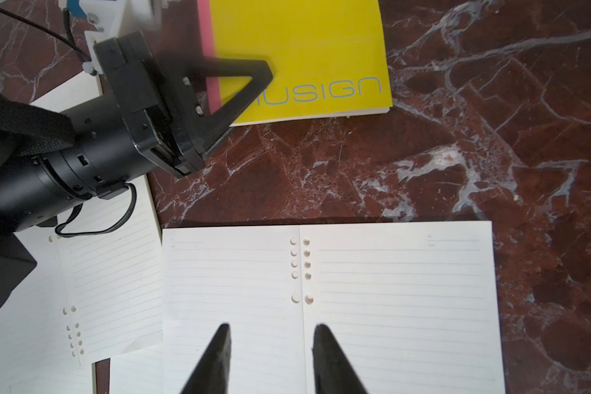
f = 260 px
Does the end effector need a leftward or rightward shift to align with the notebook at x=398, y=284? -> right
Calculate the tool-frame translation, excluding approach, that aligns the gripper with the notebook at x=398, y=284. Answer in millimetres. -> 105 mm to the right, 81 mm down
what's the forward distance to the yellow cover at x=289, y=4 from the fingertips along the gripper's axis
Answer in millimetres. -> 186 mm
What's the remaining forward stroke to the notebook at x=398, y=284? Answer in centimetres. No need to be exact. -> 10 cm
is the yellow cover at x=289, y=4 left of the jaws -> nope
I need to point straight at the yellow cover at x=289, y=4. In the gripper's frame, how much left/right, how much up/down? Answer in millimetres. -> 12 mm to the right, 114 mm up
